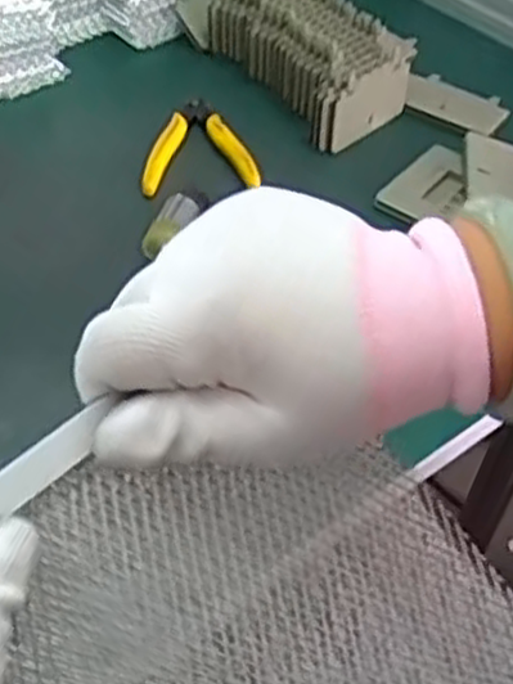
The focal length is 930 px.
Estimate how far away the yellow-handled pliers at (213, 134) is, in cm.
65.7
